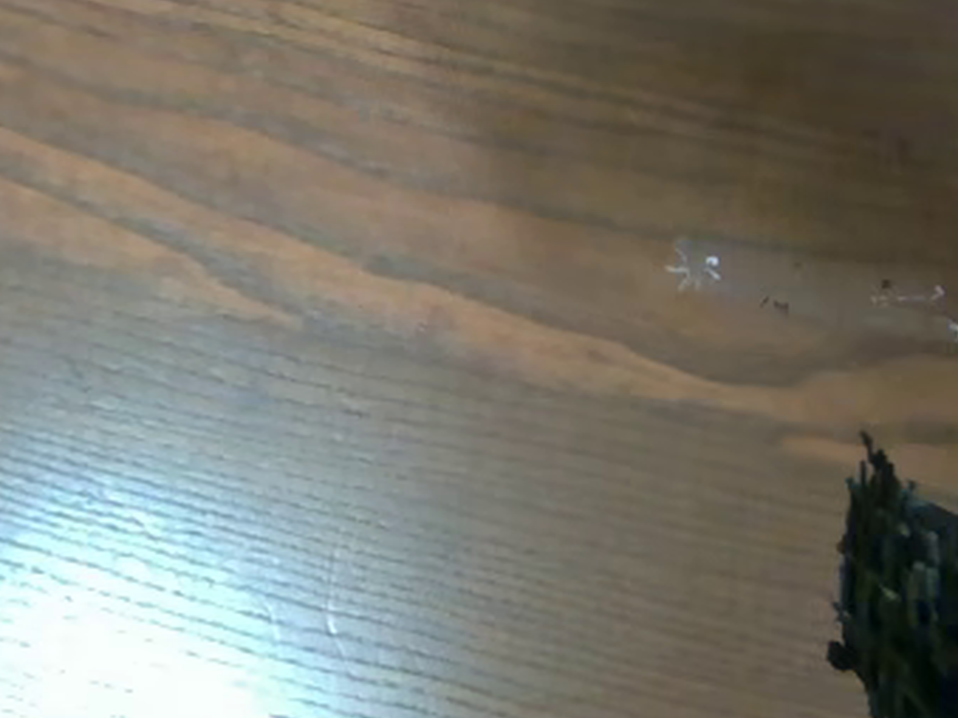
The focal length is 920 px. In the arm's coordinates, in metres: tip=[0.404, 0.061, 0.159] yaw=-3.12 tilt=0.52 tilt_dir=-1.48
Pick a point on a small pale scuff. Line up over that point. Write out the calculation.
Small pale scuff: pixel (931, 295)
Where the gripper would land: (377, 446)
Error right in the picture ≈ 0.154 m
Error up in the picture ≈ 0.043 m
Picture right, in the arm's axes = (cos(yaw), sin(yaw)) = (cos(-3.12), sin(-3.12)) = (-1.000, -0.022)
Picture up, in the arm's axes = (-sin(yaw), cos(yaw)) = (0.022, -1.000)
Move = error right · picture right + error up · picture up = 0.154 · (-1.000, -0.022) + 0.043 · (0.022, -1.000) = (-0.153, -0.046) m
New position = tip + move = (0.404, 0.061) + (-0.153, -0.046) = (0.251, 0.015) m
Distance to move = √((-0.153)² + (-0.046)²) = 0.160 m
Already lined up (within 0.02 m)? 0.160 ≥ 0.02, so no
